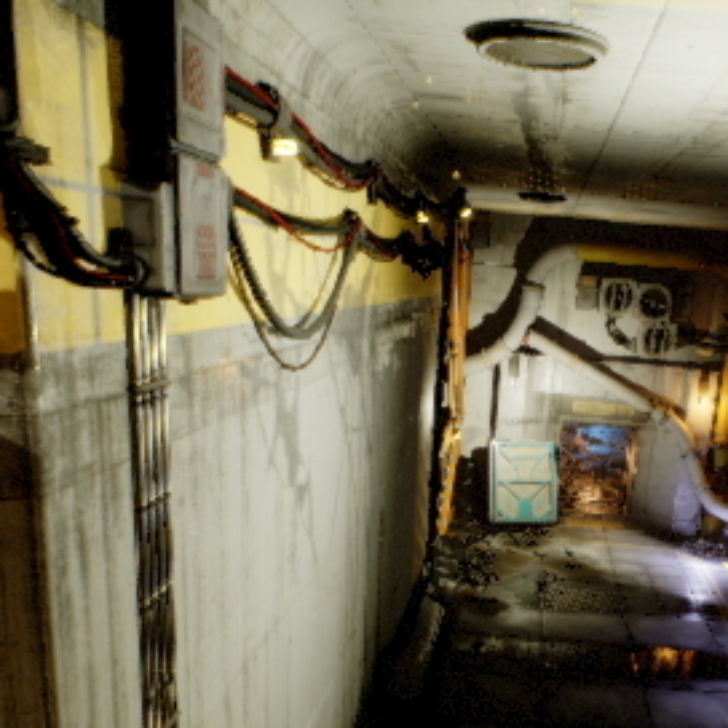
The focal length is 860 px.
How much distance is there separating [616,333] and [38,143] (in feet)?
59.6

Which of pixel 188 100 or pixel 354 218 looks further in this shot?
pixel 354 218

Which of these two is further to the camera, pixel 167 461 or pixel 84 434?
pixel 167 461

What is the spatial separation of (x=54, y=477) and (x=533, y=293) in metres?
17.3

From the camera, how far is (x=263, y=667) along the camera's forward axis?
5.68m

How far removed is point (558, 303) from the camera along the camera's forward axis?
2023 centimetres

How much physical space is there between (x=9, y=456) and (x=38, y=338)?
0.40 metres

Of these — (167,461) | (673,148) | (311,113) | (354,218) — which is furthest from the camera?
(673,148)

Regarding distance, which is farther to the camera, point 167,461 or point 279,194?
point 279,194

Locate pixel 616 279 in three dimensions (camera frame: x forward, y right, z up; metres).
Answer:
(19.30, 5.76, 1.86)

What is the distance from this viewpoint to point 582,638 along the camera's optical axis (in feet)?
44.1

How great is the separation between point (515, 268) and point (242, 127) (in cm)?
1594

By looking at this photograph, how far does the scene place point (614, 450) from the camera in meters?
28.9

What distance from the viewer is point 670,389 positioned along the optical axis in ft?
64.2

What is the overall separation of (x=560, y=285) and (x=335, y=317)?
13.8 metres

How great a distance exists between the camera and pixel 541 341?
19.8 metres

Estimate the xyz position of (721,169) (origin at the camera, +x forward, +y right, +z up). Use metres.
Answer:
(9.96, 4.19, 2.24)

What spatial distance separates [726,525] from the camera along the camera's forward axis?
18.5 m

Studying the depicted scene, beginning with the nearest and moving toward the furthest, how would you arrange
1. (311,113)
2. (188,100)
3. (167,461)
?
(188,100), (167,461), (311,113)

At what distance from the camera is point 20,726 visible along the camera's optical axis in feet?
10.5

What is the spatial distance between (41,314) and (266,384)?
2.44m

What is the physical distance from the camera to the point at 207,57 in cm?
399

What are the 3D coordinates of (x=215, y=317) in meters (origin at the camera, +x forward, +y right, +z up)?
(4.69, -0.71, 0.19)
